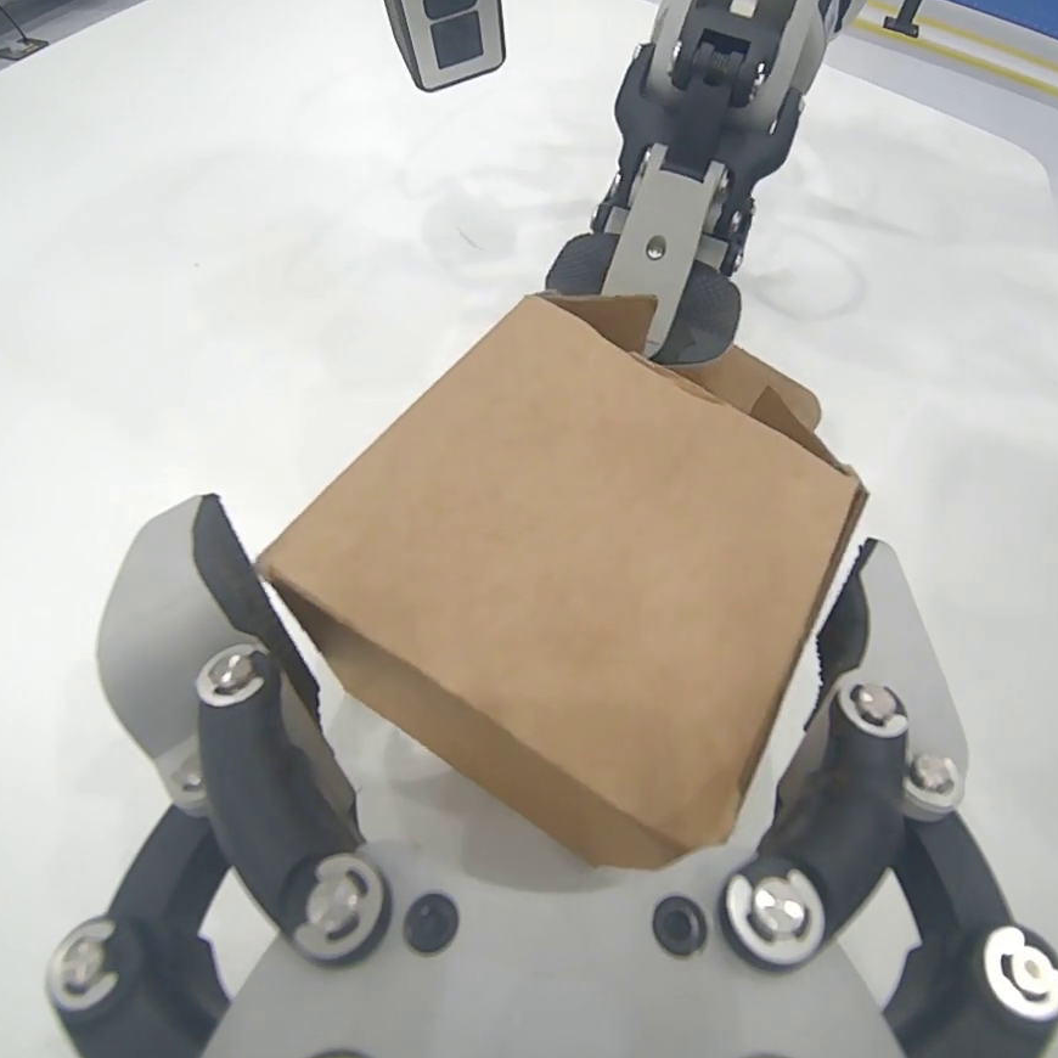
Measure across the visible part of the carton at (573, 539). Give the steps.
Physical size ≈ 8.4 cm
Edges: (400, 416), (786, 691)
Size in pixels = √((786 − 400)² + (691 − 416)²) = 474 px
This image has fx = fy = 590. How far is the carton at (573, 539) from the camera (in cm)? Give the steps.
Depth = focal length × physical size / size in pixels = 590 × 8.4 / 474 = 10.5 cm
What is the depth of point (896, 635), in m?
0.095
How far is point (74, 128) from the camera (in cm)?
26.8
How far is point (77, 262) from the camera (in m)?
0.224
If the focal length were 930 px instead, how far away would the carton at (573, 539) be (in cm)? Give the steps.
Depth = focal length × physical size / size in pixels = 930 × 8.4 / 474 = 16.5 cm
